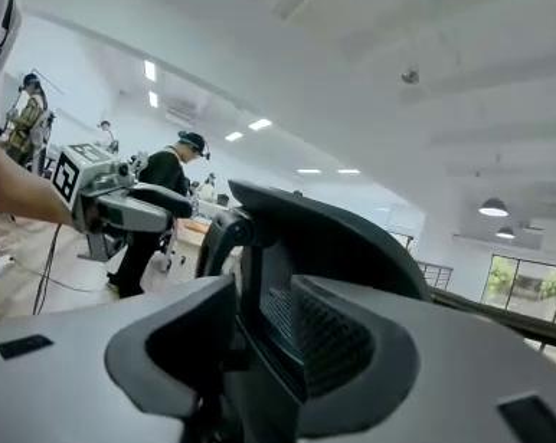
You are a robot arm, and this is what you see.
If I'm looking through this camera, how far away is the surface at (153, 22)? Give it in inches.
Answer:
63.7 in.
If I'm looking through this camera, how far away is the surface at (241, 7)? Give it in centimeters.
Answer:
196.1 cm.
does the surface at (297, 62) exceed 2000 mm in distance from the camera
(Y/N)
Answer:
Y.
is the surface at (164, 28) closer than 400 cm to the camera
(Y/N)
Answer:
Y.
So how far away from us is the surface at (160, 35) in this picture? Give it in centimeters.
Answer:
172.8 cm.
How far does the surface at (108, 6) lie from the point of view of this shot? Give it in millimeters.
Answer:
1279 mm.
